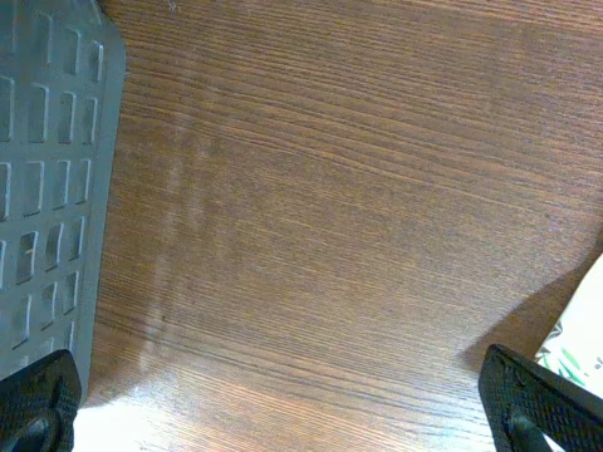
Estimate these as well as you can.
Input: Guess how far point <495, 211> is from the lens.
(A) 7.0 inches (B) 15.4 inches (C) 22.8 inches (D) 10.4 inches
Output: D
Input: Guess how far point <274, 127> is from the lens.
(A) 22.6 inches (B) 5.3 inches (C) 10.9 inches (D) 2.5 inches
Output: C
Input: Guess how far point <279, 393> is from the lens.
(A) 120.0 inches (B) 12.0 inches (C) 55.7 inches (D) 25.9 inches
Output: B
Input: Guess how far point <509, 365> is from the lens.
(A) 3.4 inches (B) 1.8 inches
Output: A
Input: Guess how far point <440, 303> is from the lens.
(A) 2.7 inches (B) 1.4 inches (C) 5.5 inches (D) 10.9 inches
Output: D
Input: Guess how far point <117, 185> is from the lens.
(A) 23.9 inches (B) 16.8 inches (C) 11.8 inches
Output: C
